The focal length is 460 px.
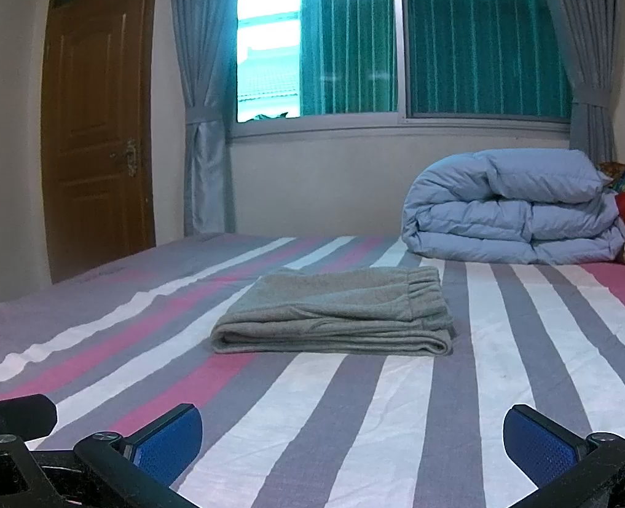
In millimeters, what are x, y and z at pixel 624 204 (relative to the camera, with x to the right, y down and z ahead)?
(699, -129, 872)

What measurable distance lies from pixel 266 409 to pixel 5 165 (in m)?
2.080

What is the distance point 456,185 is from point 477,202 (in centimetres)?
6.3

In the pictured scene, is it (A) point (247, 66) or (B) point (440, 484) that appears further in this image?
(A) point (247, 66)

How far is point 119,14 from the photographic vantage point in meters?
1.805

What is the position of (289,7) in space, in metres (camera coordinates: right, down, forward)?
(-0.124, -1.085, 1.830)

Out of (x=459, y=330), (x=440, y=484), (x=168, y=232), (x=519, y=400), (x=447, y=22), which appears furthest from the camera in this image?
(x=168, y=232)

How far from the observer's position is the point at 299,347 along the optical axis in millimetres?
539

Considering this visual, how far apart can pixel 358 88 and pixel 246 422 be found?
5.541 feet

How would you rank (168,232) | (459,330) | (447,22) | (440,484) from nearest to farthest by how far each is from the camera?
(440,484), (459,330), (447,22), (168,232)

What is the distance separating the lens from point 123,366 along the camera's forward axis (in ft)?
1.700

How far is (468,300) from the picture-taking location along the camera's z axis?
69.6 cm

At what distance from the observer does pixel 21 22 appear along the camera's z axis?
1.771 m

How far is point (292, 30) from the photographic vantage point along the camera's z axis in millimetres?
1850

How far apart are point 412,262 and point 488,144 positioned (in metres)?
0.961

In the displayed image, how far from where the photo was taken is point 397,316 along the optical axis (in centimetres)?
53.9

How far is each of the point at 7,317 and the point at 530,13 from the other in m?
2.025

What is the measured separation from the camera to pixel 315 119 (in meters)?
1.844

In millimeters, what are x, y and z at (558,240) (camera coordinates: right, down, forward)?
(553, -39, 941)

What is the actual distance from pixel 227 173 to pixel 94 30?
3.343 ft

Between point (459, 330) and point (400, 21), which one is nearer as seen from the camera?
point (459, 330)

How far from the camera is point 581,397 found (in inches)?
14.53

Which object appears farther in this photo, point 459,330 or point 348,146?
point 348,146
